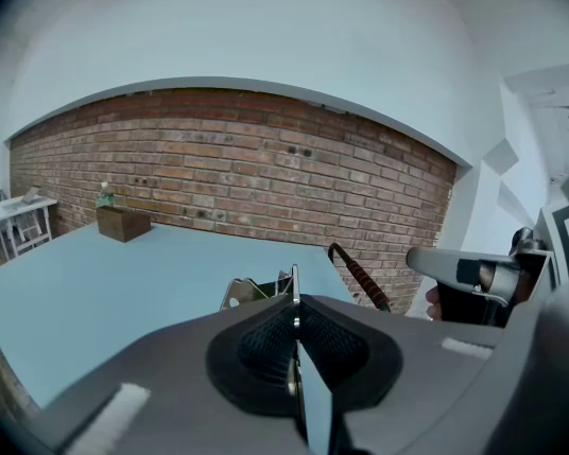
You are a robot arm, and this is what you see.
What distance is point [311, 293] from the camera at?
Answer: 45.9 cm
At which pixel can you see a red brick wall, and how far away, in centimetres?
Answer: [222, 179], 68.6 cm
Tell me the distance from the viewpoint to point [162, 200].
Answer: 69.8 cm
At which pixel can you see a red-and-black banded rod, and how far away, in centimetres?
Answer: [356, 275], 44.9 cm
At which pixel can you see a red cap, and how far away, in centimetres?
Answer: I can't see the red cap here.
